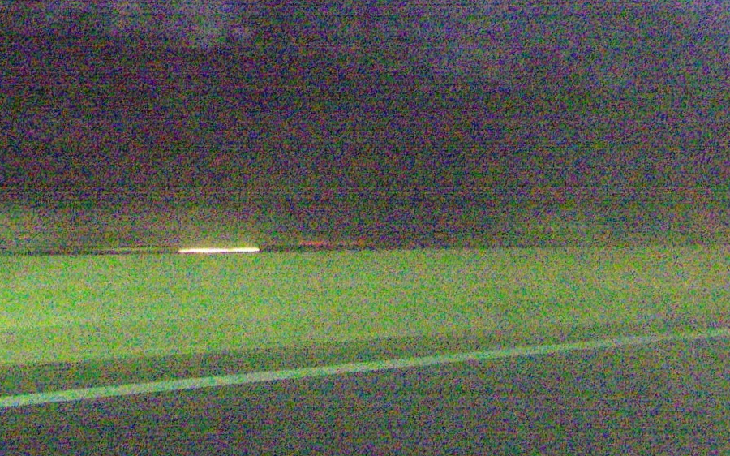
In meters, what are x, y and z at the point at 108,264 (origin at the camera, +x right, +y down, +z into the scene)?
(-2.36, 0.32, 7.39)

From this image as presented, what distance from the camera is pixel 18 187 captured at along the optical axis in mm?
31295

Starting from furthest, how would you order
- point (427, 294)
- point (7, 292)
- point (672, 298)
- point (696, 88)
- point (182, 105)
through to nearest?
point (696, 88) > point (182, 105) > point (672, 298) > point (427, 294) > point (7, 292)

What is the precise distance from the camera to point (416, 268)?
29.6 feet

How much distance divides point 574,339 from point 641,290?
2723 millimetres

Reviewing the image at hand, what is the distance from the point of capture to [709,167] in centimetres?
4948

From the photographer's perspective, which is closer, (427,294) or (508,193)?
(427,294)

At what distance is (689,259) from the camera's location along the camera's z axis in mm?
11181

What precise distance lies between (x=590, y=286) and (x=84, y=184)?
2664cm

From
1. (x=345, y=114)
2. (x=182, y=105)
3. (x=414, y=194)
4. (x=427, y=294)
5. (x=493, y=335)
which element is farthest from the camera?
(x=414, y=194)

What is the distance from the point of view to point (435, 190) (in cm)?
4041

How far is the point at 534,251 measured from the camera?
991 centimetres

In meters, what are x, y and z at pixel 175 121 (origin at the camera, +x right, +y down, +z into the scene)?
(-8.17, -4.44, 34.50)

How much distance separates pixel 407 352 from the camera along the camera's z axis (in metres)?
7.41

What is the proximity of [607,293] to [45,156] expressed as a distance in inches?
1120

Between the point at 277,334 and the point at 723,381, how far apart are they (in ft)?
13.3

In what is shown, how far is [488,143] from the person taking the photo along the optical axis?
44.6m

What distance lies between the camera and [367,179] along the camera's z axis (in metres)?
39.2

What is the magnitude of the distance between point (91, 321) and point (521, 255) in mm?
5073

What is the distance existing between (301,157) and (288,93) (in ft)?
10.1

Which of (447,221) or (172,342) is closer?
(172,342)

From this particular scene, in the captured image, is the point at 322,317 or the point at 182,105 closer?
the point at 322,317

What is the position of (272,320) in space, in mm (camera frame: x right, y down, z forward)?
(-911, 881, 7985)
